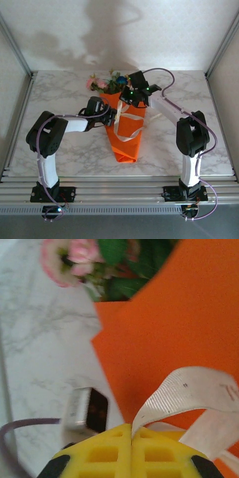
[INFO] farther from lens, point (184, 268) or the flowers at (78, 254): the flowers at (78, 254)
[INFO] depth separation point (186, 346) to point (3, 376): 463 mm
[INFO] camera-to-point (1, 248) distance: 487 mm
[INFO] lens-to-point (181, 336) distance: 155 mm
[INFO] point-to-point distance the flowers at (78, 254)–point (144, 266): 83 mm
